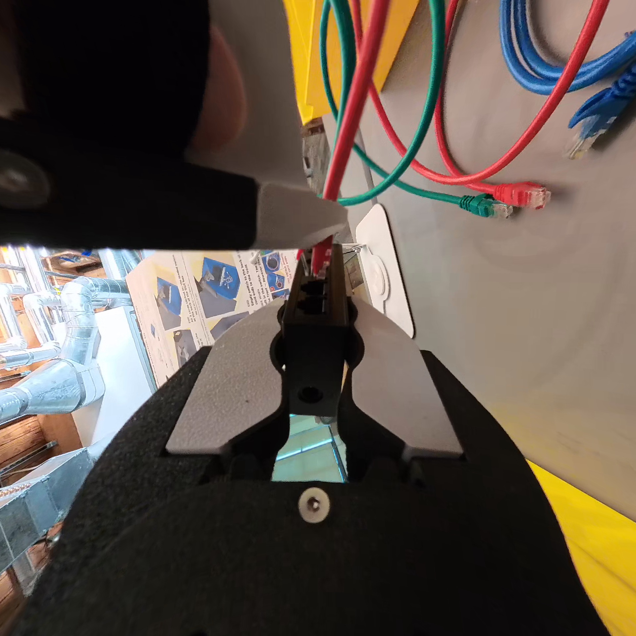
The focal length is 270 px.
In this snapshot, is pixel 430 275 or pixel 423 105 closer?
pixel 423 105

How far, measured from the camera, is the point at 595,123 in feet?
0.440

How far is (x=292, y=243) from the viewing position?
0.246ft

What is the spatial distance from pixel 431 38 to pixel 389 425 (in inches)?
13.01

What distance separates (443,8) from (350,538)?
20.8 cm

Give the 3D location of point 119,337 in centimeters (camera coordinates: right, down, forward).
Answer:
(-191.3, 18.7, 257.0)

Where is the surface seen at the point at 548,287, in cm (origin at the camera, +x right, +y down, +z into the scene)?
(16.6, -2.2, 19.2)

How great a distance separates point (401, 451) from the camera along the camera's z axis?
2.48 inches

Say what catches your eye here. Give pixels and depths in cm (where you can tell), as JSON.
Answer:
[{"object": "table", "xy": [516, 344], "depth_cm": 23.4}, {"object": "blue cord coil", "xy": [537, 65]}, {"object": "instruction sheet", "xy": [213, 296], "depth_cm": 44.3}, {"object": "black switch", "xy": [315, 347], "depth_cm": 9.9}]

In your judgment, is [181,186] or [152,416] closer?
[181,186]

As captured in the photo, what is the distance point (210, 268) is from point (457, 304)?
36.6cm

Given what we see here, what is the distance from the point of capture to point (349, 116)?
89 mm

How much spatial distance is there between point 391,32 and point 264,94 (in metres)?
0.304

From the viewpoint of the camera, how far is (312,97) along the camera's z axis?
0.959ft

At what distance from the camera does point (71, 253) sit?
2.856 m

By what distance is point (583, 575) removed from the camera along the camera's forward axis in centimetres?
14.7

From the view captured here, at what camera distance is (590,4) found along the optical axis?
5.21 inches

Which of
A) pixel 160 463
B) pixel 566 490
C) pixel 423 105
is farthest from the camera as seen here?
pixel 423 105
